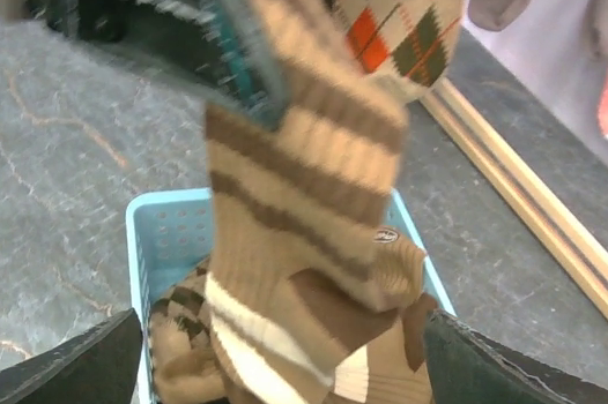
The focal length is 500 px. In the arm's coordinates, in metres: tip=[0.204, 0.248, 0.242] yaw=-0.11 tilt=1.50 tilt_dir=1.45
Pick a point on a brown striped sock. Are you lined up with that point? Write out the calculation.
Brown striped sock: pixel (301, 303)
Going straight down, the gripper lands at: (254, 398)
Gap right in the picture ≈ 0.009 m
Gap up in the picture ≈ 0.016 m
Picture right, in the arm's axes = (cos(yaw), sin(yaw)) = (cos(-0.11), sin(-0.11)) = (0.994, -0.110)
Picture up, in the arm's axes = (-sin(yaw), cos(yaw)) = (0.110, 0.994)
Move = gap right · picture right + gap up · picture up = 0.009 · (0.994, -0.110) + 0.016 · (0.110, 0.994) = (0.011, 0.015) m
Target = tip + move = (0.204, 0.248) + (0.011, 0.015) = (0.215, 0.263) m
Distance to move = √(0.011² + 0.015²) = 0.019 m
Lined up (within 0.02 m)? 0.019 < 0.02, so yes
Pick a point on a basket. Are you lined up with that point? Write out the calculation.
Basket: pixel (168, 216)
Going straight down, the gripper lands at: (254, 398)
Gap right in the picture ≈ -0.059 m
Gap up in the picture ≈ 0.172 m
Picture right, in the arm's axes = (cos(yaw), sin(yaw)) = (cos(-0.11), sin(-0.11)) = (0.994, -0.110)
Picture up, in the arm's axes = (-sin(yaw), cos(yaw)) = (0.110, 0.994)
Move = gap right · picture right + gap up · picture up = -0.059 · (0.994, -0.110) + 0.172 · (0.110, 0.994) = (-0.040, 0.177) m
Target = tip + move = (0.204, 0.248) + (-0.040, 0.177) = (0.164, 0.425) m
Distance to move = √((-0.040)² + 0.177²) = 0.181 m
Lined up (within 0.02 m)? 0.181 ≥ 0.02, so no
